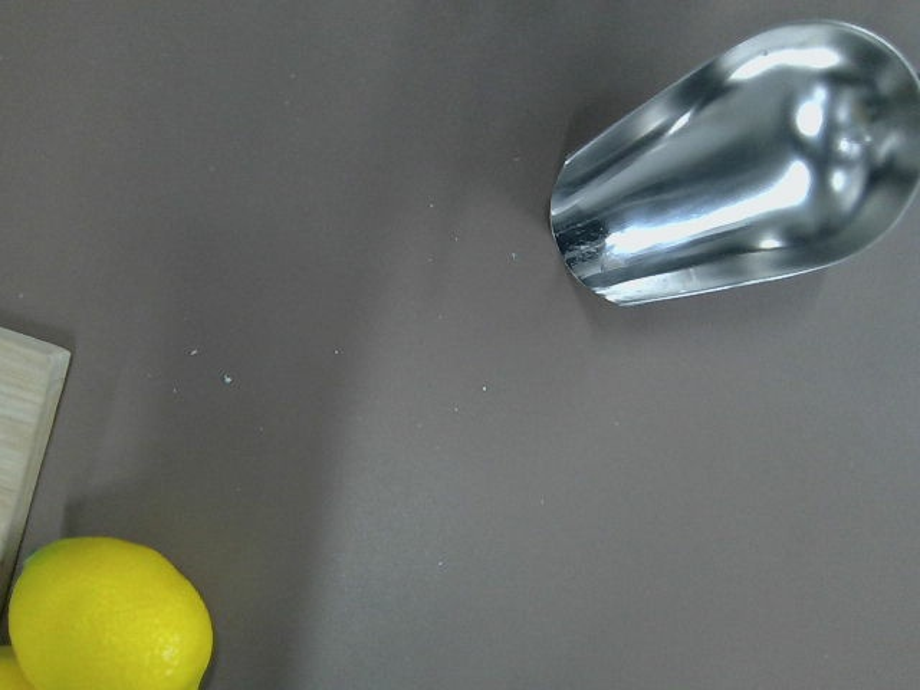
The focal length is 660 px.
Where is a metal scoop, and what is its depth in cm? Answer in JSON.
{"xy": [768, 166], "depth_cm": 28.4}
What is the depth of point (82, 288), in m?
0.301
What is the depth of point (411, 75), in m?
0.296
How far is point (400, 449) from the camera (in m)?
0.311
